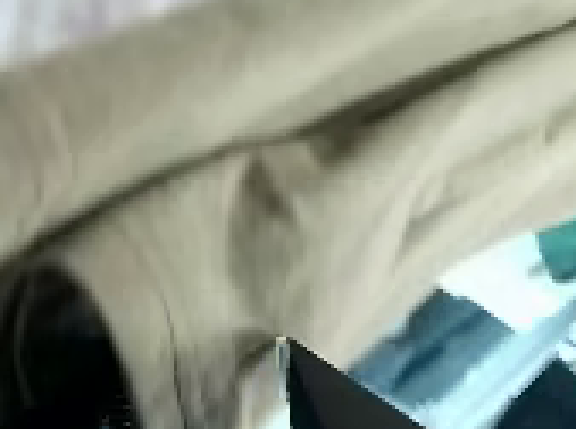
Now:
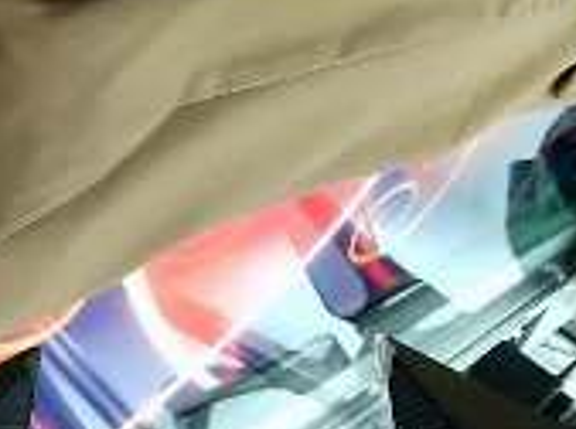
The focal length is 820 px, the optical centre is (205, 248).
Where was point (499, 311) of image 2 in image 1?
[547, 330]
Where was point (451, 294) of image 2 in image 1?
[514, 321]
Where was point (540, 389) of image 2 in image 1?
out of view
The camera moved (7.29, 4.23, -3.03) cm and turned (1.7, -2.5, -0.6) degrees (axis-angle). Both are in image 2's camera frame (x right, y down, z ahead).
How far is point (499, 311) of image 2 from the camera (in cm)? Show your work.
In image 1: (547, 330)
Lens distortion: small
With the camera's turn undone = (547, 330) rotated by (-1.7, 2.5, 0.6) degrees = (590, 360)
Shift in x = 590 - 499 = 91 px
Pixels from centre = 590 - 205 = 385 px
Depth = (focal length * move right - pixels from centre * move ahead) / shift = (820 * 7.29 - 385 * (-3.03)) / 91 = (5977.8 - (-1166.55)) / 91 = 7144.35 / 91 = 78.5 cm
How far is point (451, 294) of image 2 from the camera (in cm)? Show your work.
In image 1: (514, 321)
Lens distortion: small
With the camera's turn undone = (514, 321) rotated by (-1.7, 2.5, 0.6) degrees = (556, 351)
Shift in x = 556 - 451 = 105 px
Pixels from centre = 556 - 205 = 351 px
Depth = (focal length * move right - pixels from centre * move ahead) / shift = (820 * 7.29 - 351 * (-3.03)) / 105 = (5977.8 - (-1063.53)) / 105 = 7041.33 / 105 = 67.1 cm
